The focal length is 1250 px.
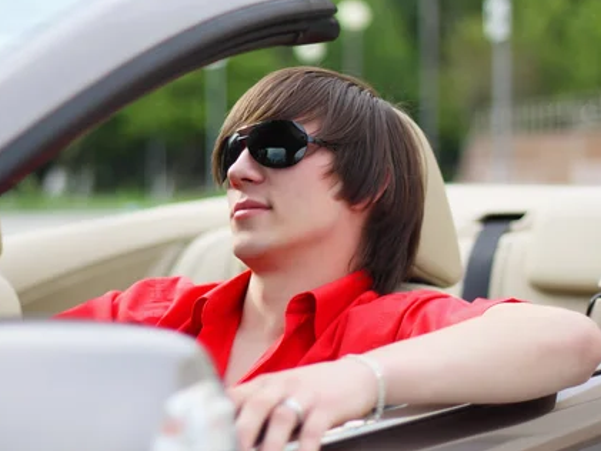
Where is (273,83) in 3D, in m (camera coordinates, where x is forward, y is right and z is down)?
(2.27, -0.05, -0.26)

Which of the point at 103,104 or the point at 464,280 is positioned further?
the point at 464,280

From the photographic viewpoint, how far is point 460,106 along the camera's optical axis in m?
48.4

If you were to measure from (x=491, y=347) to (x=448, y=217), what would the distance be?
92 cm

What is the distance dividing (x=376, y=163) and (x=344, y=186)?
8 cm

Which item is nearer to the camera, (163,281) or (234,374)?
(234,374)

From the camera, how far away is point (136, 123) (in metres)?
42.3

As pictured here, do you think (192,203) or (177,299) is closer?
(177,299)

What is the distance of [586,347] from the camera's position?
174 cm

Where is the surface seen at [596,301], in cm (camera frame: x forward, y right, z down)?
(265, 62, 16)

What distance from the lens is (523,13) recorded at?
41096 mm

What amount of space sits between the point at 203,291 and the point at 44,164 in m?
1.14

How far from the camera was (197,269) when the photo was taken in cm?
354

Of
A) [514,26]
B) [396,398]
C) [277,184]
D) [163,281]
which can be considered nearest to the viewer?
[396,398]

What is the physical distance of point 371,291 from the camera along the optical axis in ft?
7.32

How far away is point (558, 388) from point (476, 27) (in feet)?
141

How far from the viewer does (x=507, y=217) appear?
3.54 meters

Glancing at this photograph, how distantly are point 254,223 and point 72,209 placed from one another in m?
33.5

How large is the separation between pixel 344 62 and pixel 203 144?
8.54 metres

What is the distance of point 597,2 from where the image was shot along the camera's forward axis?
3948 cm

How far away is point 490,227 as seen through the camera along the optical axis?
3.50 m

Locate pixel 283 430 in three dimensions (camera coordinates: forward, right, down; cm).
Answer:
(142, -2, 23)

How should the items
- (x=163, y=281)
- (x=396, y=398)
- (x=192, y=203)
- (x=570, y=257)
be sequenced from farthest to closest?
(x=192, y=203), (x=570, y=257), (x=163, y=281), (x=396, y=398)
